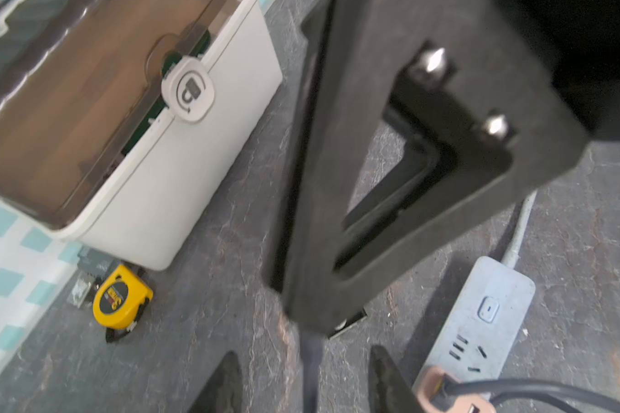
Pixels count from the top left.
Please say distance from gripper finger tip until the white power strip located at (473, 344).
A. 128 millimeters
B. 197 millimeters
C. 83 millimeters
B.
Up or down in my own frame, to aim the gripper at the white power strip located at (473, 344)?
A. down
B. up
A.
